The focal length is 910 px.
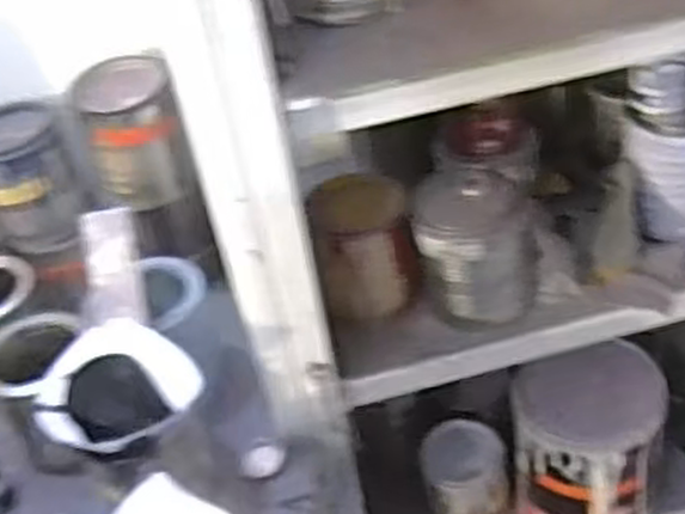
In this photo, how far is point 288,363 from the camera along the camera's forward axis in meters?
0.774

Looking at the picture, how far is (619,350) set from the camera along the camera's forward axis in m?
0.999

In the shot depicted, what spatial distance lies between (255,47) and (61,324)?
399mm

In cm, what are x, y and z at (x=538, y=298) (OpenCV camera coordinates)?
(18.6, 3.9, 84.4)

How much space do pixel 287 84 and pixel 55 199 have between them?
35.6cm

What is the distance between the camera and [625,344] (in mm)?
998

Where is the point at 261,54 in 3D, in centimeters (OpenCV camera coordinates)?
(-5.1, -13.0, 59.4)

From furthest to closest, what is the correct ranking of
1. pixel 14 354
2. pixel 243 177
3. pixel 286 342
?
pixel 14 354 → pixel 286 342 → pixel 243 177

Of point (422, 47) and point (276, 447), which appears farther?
point (276, 447)

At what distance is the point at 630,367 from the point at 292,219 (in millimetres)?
494

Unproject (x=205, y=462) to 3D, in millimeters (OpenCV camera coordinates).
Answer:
(-117, 177, 794)

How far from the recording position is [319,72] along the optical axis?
69.3 cm

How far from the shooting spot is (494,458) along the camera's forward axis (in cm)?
104.0

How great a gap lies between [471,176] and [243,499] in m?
0.340

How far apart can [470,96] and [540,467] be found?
0.476 metres

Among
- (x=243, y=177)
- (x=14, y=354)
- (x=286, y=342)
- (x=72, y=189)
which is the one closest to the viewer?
(x=243, y=177)

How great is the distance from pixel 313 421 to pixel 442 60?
0.342m

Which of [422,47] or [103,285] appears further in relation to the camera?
[103,285]

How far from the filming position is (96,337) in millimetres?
779

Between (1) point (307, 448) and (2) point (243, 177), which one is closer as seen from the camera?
(2) point (243, 177)

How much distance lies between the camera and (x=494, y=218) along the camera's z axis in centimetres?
78.6

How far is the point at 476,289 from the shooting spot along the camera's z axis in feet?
2.665

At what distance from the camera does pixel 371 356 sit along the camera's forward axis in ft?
2.874
